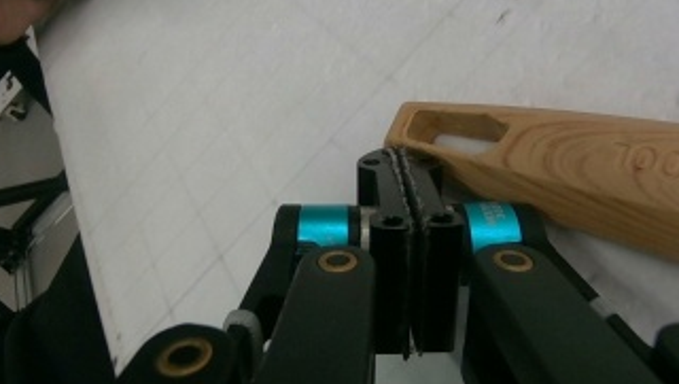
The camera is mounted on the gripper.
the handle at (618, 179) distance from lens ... 0.08m
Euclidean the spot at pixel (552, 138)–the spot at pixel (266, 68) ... 0.10m
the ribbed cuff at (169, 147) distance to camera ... Ribbed cuff not found
